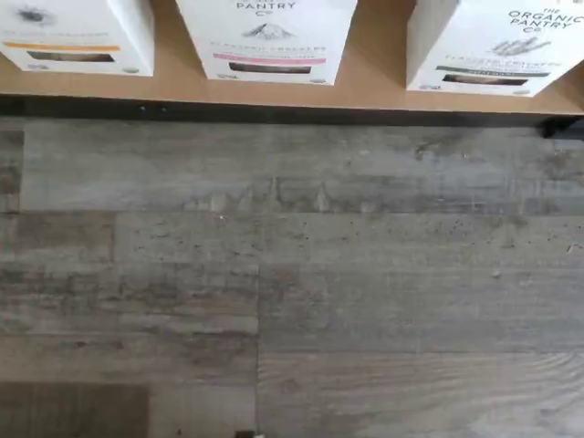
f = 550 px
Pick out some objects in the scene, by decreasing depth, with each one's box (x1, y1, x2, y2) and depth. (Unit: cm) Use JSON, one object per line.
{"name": "white cracker box", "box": [0, 0, 154, 76], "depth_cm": 43.4}
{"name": "white cracker box", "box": [177, 0, 357, 85], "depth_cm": 42.1}
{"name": "white cracker box", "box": [407, 0, 584, 97], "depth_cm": 41.1}

